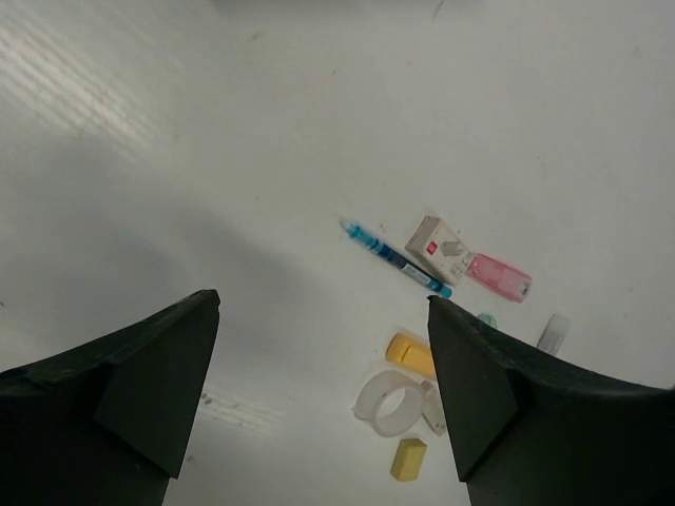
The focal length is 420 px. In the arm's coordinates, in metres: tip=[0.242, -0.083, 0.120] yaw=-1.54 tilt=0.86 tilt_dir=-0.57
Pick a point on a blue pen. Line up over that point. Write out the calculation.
Blue pen: pixel (354, 231)
Where the gripper would land: (224, 252)
Offset right in the image ≈ 0.085 m
Offset up in the image ≈ 0.006 m
Image right, in the arm's axes = (cos(yaw), sin(yaw)) = (cos(-1.54), sin(-1.54)) = (0.031, -1.000)
Image up, in the arm's axes = (-sin(yaw), cos(yaw)) = (1.000, 0.031)
Move = offset right * image right + offset up * image up = 0.085 * (0.031, -1.000) + 0.006 * (1.000, 0.031) = (0.009, -0.085) m
Target = tip + move = (0.242, -0.083) + (0.009, -0.085) = (0.251, -0.168) m
Distance to move = sqrt(0.009^2 + (-0.085)^2) = 0.085 m
Lined up already (within 0.02 m)? 0.085 >= 0.02, so no
